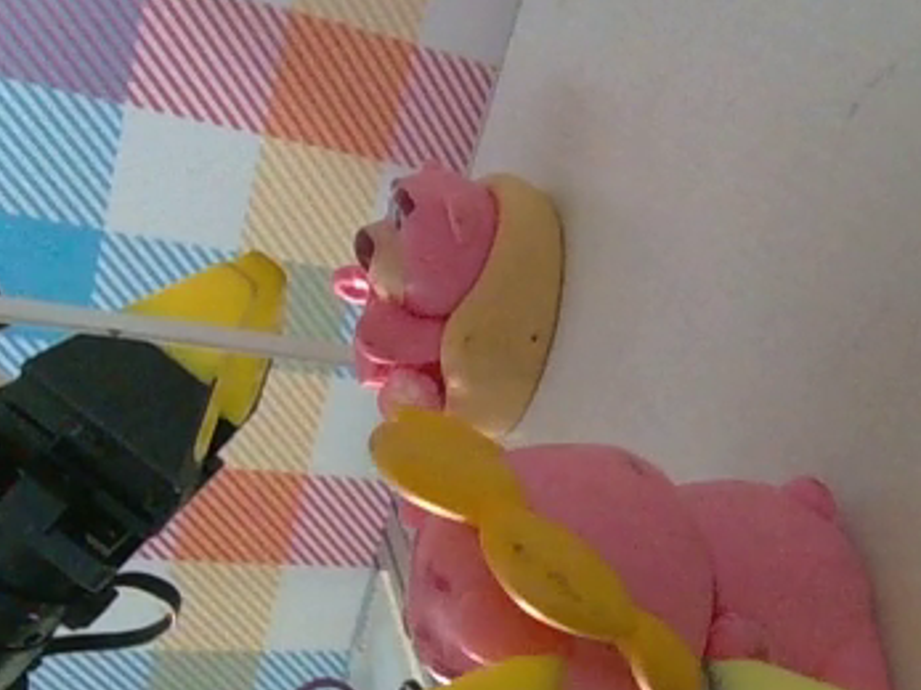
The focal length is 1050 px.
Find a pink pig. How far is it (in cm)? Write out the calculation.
Position in the image: (423, 256)
Opposite edges: (373, 387), (441, 172)
Apparent span = √((441 - 373)² + (387 - 172)²) = 225 px
True span ≈ 5.1 cm
Distance from the camera = focal length · true span / apparent span = 1050 · 5.1 / 225 = 23.8 cm
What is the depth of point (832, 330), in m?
0.144
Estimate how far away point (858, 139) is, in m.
0.145
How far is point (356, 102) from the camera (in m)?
0.731
